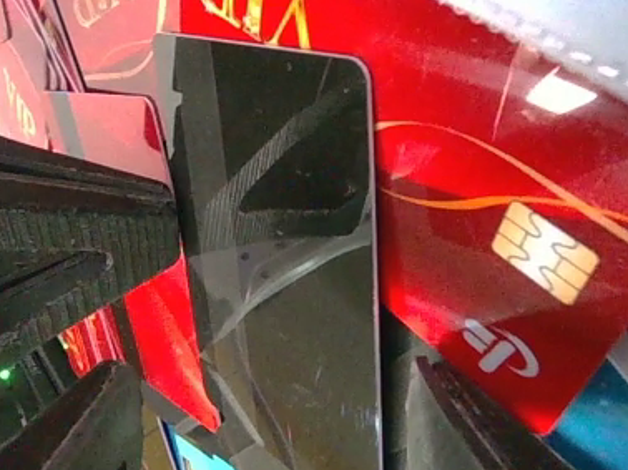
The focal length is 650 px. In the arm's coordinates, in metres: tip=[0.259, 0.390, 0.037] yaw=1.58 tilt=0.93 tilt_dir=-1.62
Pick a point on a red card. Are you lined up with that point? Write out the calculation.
Red card: at (537, 208)
Going straight down, the gripper lands at: (348, 362)
Offset right in the picture ≈ 0.025 m
Offset up in the picture ≈ 0.037 m
Picture right, in the arm's axes = (cos(yaw), sin(yaw)) = (cos(1.58), sin(1.58)) = (-0.009, 1.000)
Picture up, in the arm's axes = (-sin(yaw), cos(yaw)) = (-1.000, -0.009)
Move = offset right × picture right + offset up × picture up = 0.025 × (-0.009, 1.000) + 0.037 × (-1.000, -0.009) = (-0.037, 0.025) m
Goal = tip + move = (0.259, 0.390) + (-0.037, 0.025) = (0.222, 0.415) m
Length of the move = √((-0.037)² + 0.025²) = 0.045 m
Lined up (within 0.02 m)? 0.045 ≥ 0.02, so no
